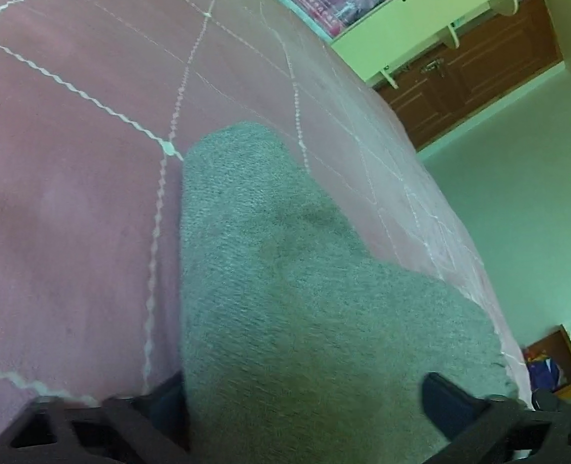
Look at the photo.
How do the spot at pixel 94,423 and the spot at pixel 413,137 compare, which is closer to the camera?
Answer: spot at pixel 94,423
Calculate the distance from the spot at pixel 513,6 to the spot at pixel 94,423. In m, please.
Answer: 2.53
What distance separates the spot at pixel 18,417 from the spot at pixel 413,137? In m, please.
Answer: 3.07
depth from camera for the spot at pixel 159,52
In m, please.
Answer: 0.25
